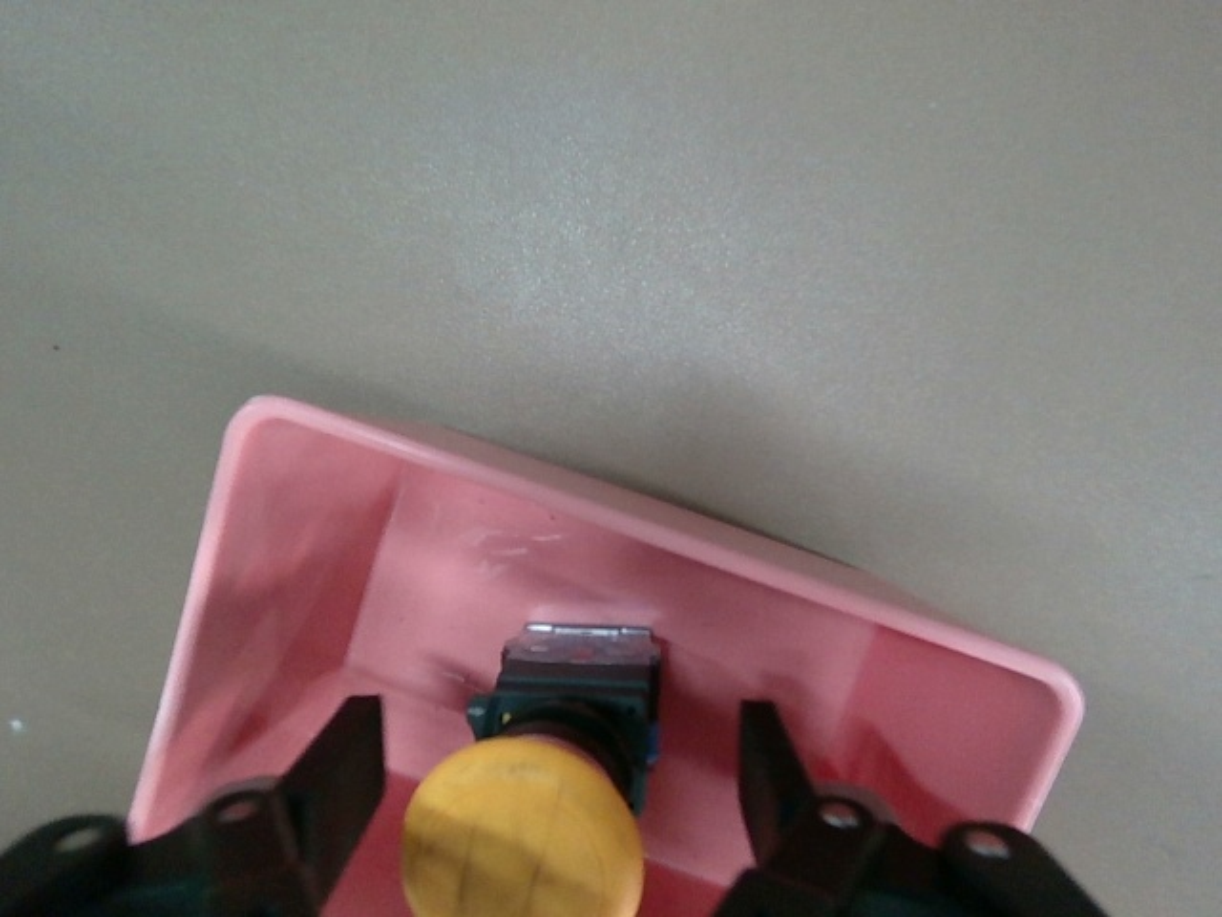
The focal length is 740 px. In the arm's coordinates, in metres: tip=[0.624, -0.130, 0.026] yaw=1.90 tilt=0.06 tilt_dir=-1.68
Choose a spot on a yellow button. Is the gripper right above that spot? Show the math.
Yellow button: pixel (529, 841)
Where the gripper would land: (567, 730)
Error right in the image ≈ 0.000 m
Error up in the image ≈ 0.007 m, after correcting for the viewing angle (in raw pixels, the point is below the landing spot)
Image right, in the arm's axes = (cos(yaw), sin(yaw)) = (cos(1.90), sin(1.90)) = (-0.323, 0.946)
Image up, in the arm's axes = (-sin(yaw), cos(yaw)) = (-0.946, -0.323)
Move = error right × image right + error up × image up = 0.000 × (-0.323, 0.946) + 0.007 × (-0.946, -0.323) = (-0.007, -0.002) m
Goal = tip + move = (0.624, -0.130) + (-0.007, -0.002) = (0.617, -0.132) m
Distance to move = √((-0.007)² + (-0.002)²) = 0.007 m
Lined up (within 0.02 m)? 0.007 < 0.02, so yes
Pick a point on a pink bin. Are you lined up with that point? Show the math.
Pink bin: pixel (287, 575)
Where the gripper would land: (567, 730)
Error right in the image ≈ -0.052 m
Error up in the image ≈ 0.040 m
Image right, in the arm's axes = (cos(yaw), sin(yaw)) = (cos(1.90), sin(1.90)) = (-0.323, 0.946)
Image up, in the arm's axes = (-sin(yaw), cos(yaw)) = (-0.946, -0.323)
Move = error right × image right + error up × image up = -0.052 × (-0.323, 0.946) + 0.040 × (-0.946, -0.323) = (-0.021, -0.062) m
Goal = tip + move = (0.624, -0.130) + (-0.021, -0.062) = (0.603, -0.192) m
Distance to move = √((-0.021)² + (-0.062)²) = 0.065 m
Lined up (within 0.02 m)? 0.065 ≥ 0.02, so no
